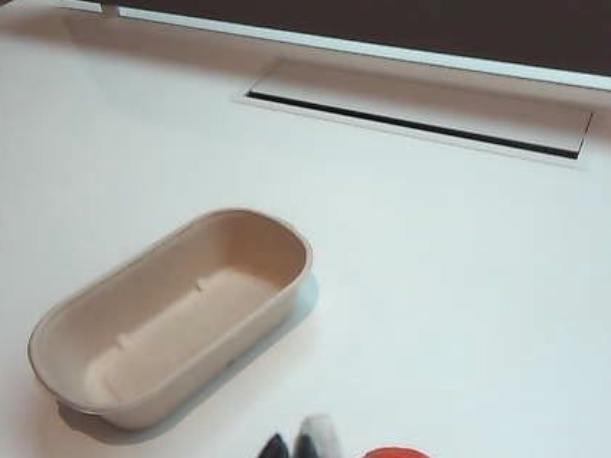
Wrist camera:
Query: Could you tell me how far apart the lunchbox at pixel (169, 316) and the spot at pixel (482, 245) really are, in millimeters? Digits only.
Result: 250
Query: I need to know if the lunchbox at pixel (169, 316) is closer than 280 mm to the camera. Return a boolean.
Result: False
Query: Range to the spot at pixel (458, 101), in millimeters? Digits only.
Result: 698
